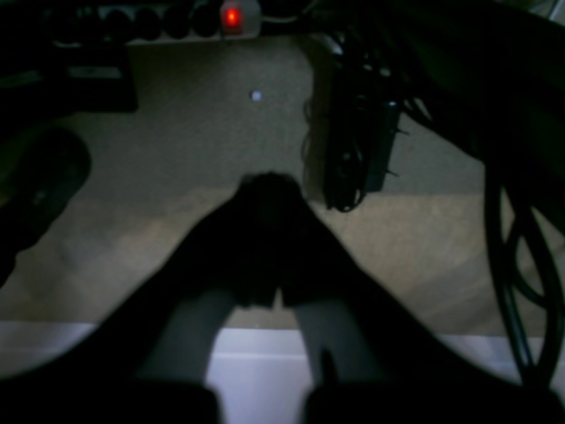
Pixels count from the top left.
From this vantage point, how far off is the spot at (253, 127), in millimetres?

661 millimetres.

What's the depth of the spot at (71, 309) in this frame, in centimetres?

102 centimetres.

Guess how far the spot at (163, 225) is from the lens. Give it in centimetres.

81 centimetres.

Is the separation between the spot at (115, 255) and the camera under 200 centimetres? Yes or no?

Yes.

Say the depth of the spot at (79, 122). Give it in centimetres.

65 centimetres.

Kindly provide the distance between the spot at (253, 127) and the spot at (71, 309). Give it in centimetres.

89 centimetres.

